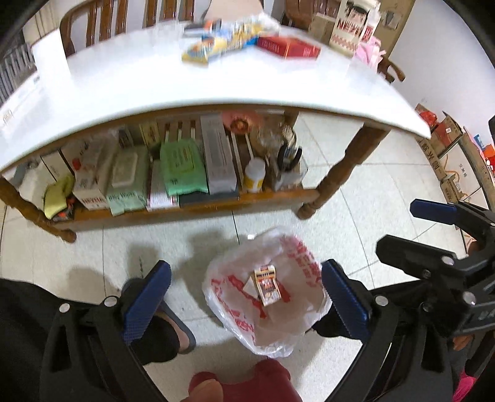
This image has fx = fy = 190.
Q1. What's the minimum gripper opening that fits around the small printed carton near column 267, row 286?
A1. Side to side, the width of the small printed carton near column 267, row 286 is about 61 mm.

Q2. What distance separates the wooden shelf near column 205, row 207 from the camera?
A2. The z-distance from the camera to the wooden shelf near column 205, row 207 is 463 mm.

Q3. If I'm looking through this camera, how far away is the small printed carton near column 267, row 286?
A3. In this image, the depth of the small printed carton near column 267, row 286 is roughly 518 mm.

